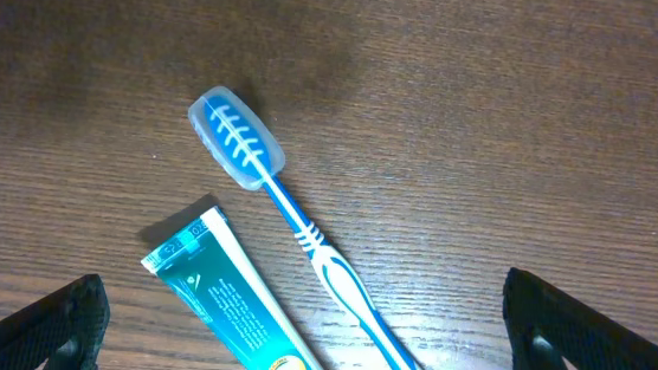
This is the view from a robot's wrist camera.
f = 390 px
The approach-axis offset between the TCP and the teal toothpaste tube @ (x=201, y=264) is 1.7 inches.
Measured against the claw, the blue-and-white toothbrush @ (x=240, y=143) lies left.
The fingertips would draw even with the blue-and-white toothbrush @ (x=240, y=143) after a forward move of 1.8 inches.
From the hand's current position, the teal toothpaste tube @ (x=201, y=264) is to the left.
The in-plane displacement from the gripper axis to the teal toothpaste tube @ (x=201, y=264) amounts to 1.3 inches to the left and 1.0 inches down.
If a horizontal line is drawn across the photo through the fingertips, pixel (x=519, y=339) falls below it.
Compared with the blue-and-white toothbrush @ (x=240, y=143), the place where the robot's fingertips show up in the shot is lower.
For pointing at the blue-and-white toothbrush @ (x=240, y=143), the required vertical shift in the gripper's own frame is up.
